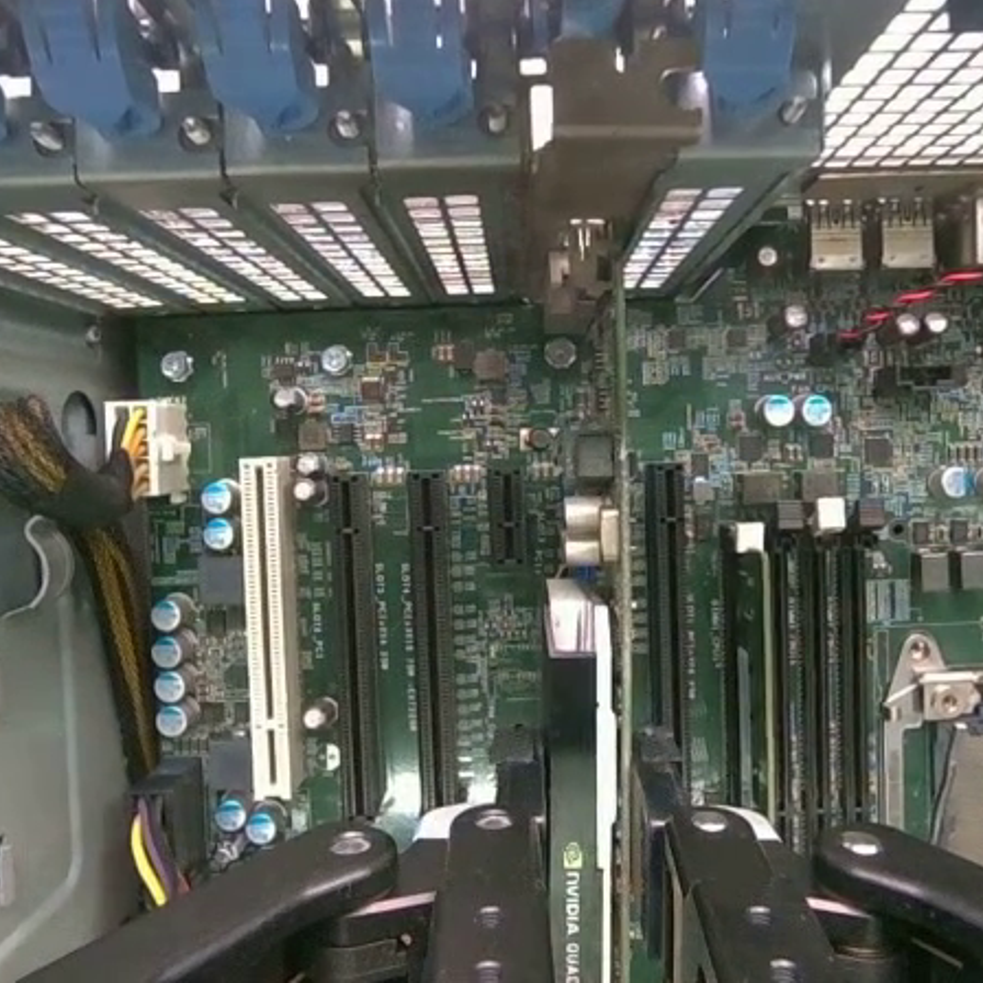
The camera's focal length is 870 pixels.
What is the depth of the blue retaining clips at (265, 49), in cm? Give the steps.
Real span ≈ 1.2 cm
Edge pixels: (205, 65), (301, 41)
Span in pixels = sqrt((301 - 205)^2 + (65 - 41)^2) = 99 px
Depth = focal length * real span / span in pixels = 870 * 1.2 / 99 = 10.5 cm
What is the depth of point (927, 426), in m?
0.227
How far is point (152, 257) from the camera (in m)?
0.163
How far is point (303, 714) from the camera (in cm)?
22.3
